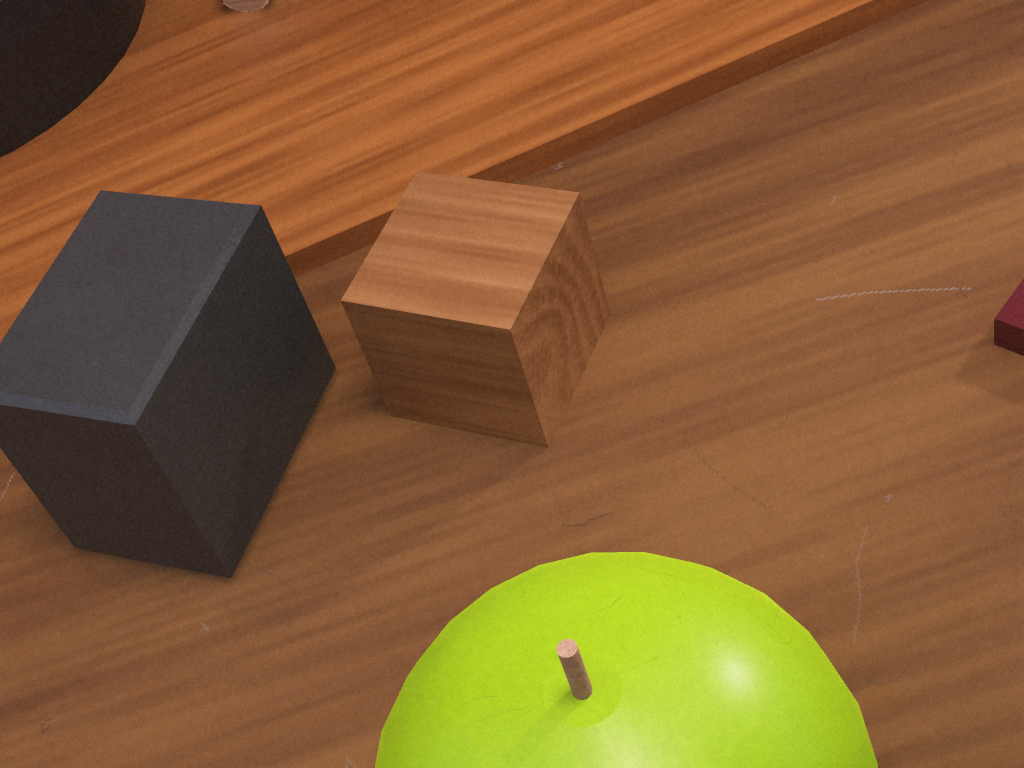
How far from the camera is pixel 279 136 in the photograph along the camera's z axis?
1.205ft

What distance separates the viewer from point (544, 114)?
353 millimetres

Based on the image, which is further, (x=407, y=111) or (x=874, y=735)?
(x=407, y=111)

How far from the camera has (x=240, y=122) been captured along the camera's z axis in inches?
14.71

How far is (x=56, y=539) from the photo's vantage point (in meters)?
0.31

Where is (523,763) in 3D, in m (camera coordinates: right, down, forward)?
(0.001, 0.045, 0.193)

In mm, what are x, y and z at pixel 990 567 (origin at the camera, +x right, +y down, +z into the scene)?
(79, 30, 267)

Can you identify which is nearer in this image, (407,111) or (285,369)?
(285,369)

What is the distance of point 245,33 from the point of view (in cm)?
39.6

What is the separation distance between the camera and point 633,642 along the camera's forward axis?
0.656ft

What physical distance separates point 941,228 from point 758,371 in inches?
1.91

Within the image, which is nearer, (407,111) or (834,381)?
(834,381)

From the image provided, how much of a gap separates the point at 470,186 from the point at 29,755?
12.9 centimetres

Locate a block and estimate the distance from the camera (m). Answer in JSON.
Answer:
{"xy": [161, 380], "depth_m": 0.268}

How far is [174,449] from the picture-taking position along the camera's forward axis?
10.79 inches

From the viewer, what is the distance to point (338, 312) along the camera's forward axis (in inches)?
13.26

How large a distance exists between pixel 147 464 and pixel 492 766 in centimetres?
10.2
